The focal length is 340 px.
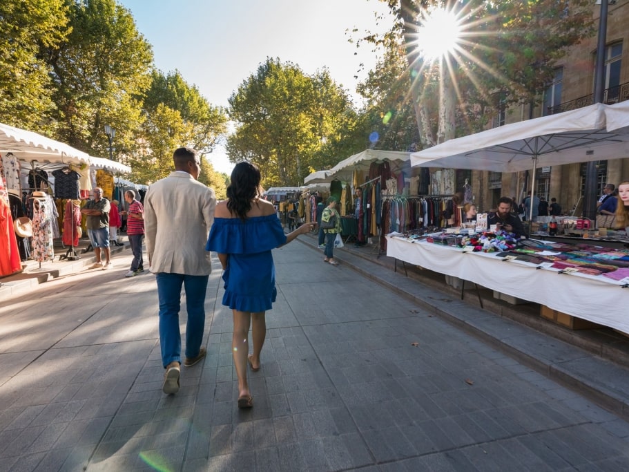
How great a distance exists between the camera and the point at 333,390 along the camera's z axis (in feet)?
9.78

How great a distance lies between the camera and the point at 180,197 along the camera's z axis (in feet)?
9.76

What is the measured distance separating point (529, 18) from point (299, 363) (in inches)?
476

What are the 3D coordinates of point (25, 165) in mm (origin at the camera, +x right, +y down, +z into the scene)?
(-9151, -2226, 10609)

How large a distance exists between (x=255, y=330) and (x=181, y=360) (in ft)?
3.47

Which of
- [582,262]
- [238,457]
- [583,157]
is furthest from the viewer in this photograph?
[583,157]

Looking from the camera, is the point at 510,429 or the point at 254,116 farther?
the point at 254,116

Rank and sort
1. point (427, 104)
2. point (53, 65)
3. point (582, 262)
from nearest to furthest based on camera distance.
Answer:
point (582, 262) < point (427, 104) < point (53, 65)

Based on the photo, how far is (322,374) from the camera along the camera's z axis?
3.27m

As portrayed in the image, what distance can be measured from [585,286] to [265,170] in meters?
37.0

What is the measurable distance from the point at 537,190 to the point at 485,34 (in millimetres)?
13326

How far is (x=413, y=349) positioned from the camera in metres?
3.85

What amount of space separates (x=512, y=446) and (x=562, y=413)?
0.70 m

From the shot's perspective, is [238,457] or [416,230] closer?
[238,457]

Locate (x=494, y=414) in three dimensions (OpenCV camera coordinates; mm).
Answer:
(1412, 1402, 2626)

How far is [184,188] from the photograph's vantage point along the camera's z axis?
299cm

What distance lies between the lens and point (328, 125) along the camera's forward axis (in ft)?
92.1

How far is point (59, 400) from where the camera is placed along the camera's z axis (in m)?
2.85

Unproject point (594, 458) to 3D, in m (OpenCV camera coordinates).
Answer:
(1.81, 1.44, 2.16)

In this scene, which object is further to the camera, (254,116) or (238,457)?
(254,116)

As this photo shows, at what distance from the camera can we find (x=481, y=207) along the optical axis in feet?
68.7

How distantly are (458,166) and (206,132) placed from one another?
32.3m

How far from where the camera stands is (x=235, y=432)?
2.43m
